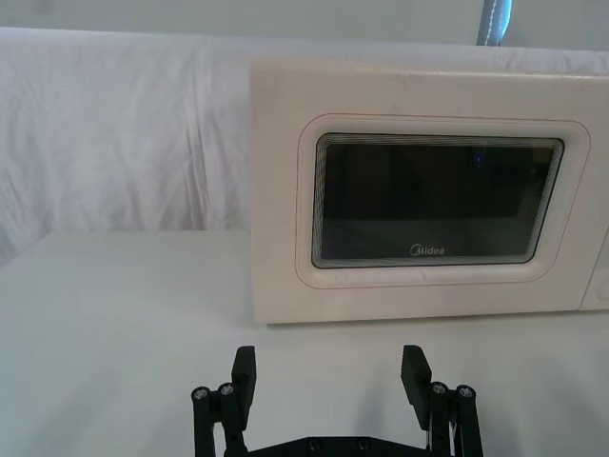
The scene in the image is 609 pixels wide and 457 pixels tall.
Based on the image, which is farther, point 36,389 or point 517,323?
point 517,323

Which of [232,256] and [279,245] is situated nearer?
[279,245]

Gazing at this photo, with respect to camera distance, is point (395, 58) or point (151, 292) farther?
point (395, 58)

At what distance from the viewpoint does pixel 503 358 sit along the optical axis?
1.158ft

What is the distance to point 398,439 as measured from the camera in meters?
0.275

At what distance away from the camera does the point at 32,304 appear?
1.381ft

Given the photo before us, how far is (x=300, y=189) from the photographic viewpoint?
319mm

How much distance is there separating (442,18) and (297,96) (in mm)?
735

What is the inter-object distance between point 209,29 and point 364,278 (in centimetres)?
69.2

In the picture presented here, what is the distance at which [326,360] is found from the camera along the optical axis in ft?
1.144

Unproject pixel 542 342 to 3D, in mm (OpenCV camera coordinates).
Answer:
(237, 114, 376)

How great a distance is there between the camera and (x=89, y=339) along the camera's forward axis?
370mm

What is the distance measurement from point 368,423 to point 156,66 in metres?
0.590

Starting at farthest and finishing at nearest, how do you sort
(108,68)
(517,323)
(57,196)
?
(57,196) → (108,68) → (517,323)

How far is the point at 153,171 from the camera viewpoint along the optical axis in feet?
2.147

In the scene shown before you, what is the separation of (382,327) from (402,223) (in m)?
0.116

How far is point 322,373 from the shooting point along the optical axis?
0.332 m

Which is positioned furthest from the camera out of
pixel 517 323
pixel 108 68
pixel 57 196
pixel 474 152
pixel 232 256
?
pixel 57 196

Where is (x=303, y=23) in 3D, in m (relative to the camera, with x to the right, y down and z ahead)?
(-0.009, -0.451, 0.821)

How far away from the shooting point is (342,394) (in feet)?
1.023

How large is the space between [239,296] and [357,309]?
0.148 meters

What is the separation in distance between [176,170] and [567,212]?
572 mm

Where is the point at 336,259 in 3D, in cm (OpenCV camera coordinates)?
(2.7, 2.9, 35.8)
